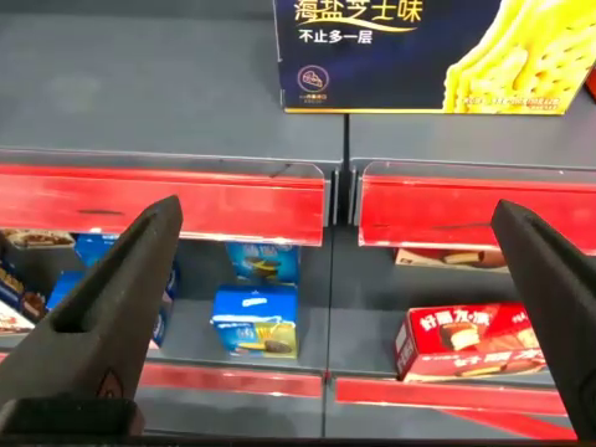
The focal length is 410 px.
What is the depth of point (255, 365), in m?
0.558
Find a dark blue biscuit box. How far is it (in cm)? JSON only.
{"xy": [253, 318], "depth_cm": 46.9}
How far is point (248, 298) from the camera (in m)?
0.479
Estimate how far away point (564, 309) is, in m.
0.089
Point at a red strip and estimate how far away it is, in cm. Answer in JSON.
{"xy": [502, 399], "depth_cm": 53.5}
